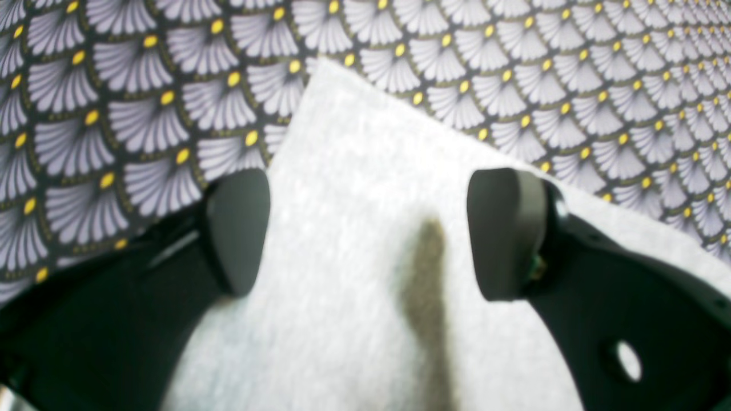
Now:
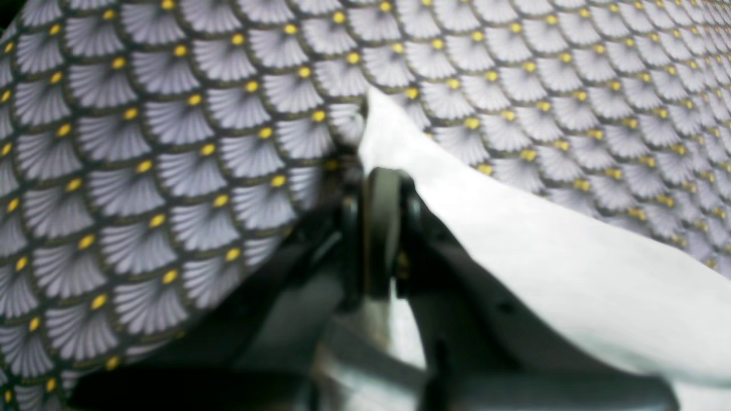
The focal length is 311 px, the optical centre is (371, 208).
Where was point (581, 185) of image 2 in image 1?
hidden
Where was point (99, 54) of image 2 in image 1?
out of view
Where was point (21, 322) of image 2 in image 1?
out of view
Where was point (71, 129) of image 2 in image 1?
out of view
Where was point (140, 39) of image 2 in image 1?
out of view
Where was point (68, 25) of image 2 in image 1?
out of view
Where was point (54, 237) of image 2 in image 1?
out of view
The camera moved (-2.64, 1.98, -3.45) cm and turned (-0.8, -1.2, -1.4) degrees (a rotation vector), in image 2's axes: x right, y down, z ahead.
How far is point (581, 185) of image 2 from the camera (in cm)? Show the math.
In image 1: hidden, so can't triangulate
Estimated depth: about 19.1 cm
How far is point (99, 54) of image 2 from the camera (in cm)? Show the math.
In image 1: out of view, so can't triangulate
Estimated depth: about 15.6 cm
